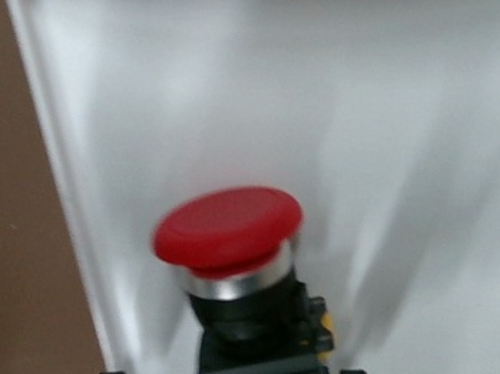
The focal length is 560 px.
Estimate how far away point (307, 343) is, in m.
0.18
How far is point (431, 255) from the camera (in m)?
0.21
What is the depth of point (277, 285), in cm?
18.1
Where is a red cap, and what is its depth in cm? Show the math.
Pixel: (228, 232)
Edge pixels: (217, 193), (240, 272)
Size in pixels = √((240 − 217)² + (272 − 193)²) = 82 px
Physical size ≈ 2.7 cm
Distance from the camera = focal length × physical size / size in pixels = 560 × 2.7 / 82 = 18.4 cm
